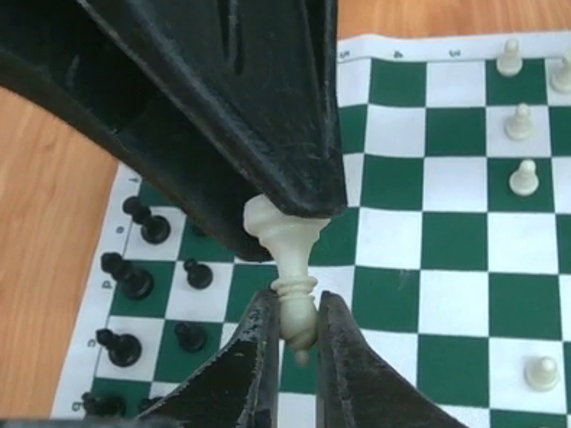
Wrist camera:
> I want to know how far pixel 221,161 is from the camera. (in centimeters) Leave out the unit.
16.4
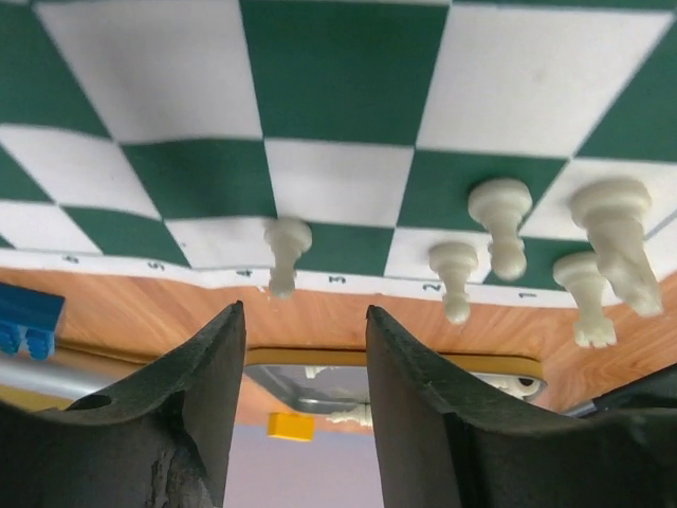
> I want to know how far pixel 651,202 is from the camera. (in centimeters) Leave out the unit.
11.8
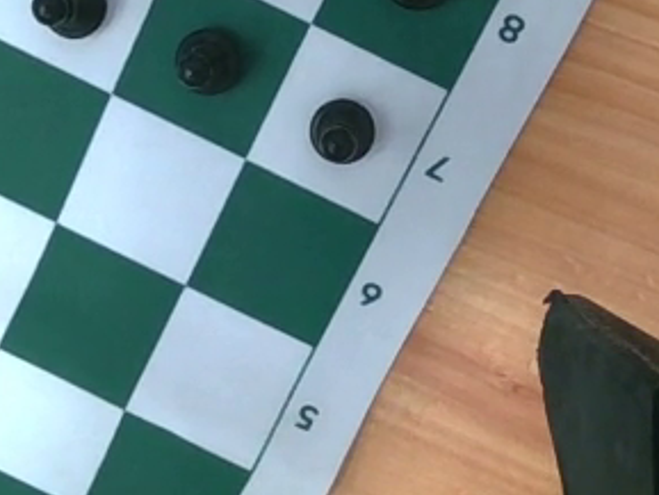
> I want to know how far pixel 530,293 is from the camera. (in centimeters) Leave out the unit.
25.0
